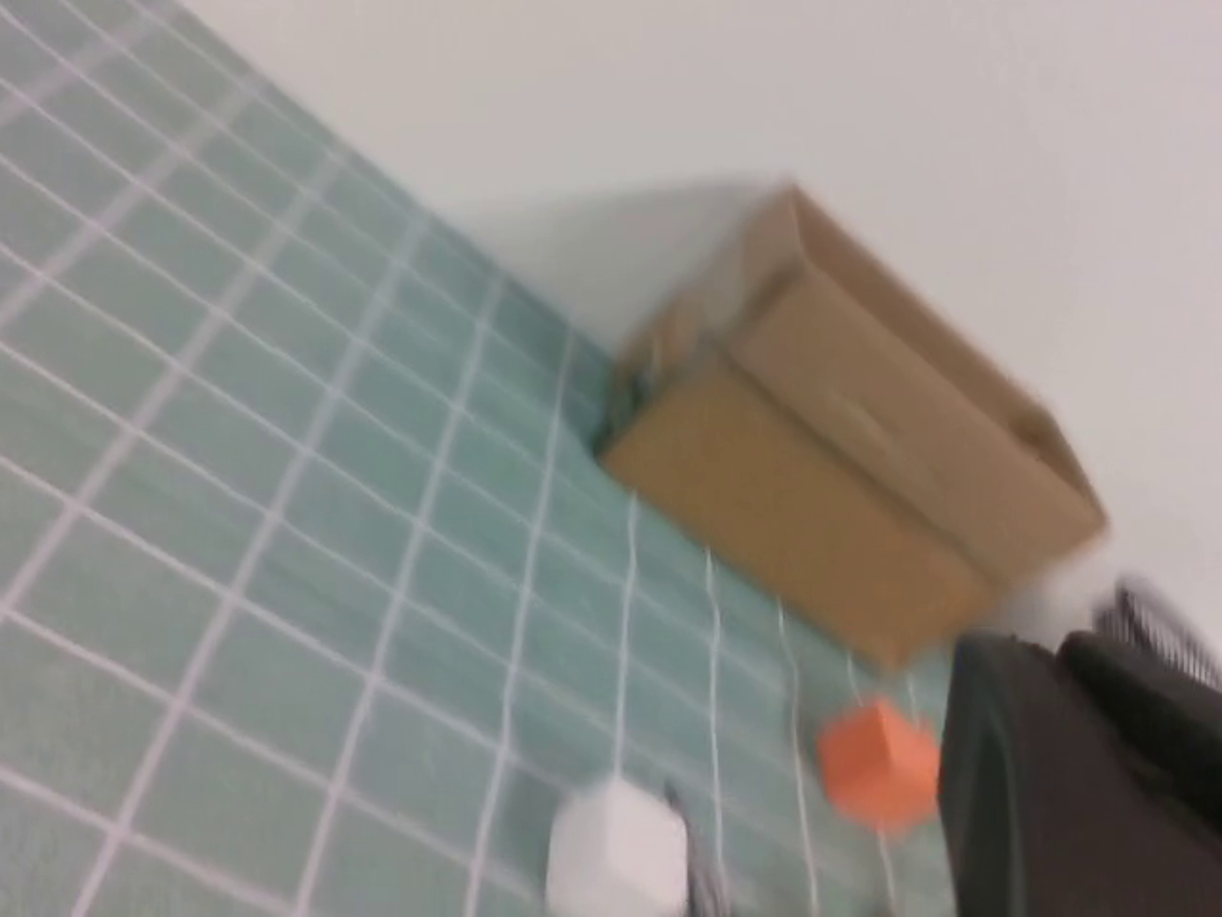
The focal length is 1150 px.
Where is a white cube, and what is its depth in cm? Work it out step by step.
Location: (617, 858)
Endpoints: (550, 847), (686, 847)
Apparent size = 686 - 550 = 136 px
Actual size ~ 4.1 cm
Distance = focal length * actual size / apparent size = 1150 * 4.1 / 136 = 34.7 cm
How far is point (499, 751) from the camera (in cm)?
36.0
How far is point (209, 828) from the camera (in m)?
0.281
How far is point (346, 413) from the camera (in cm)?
41.8
